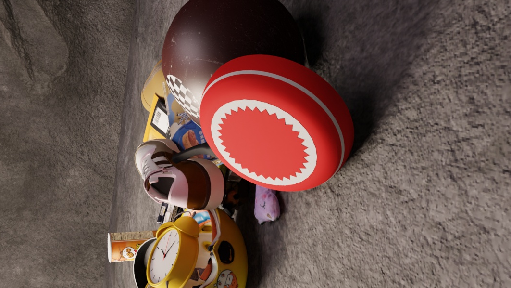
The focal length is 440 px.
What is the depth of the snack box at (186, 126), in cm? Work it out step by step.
Opposite edges: (162, 87), (222, 164)
Real size ≈ 20.1 cm
Size in the image = √((222 − 162)² + (164 − 87)²) = 98 px
Distance = focal length × real size / size in the image = 440 × 20.1 / 98 = 90.2 cm
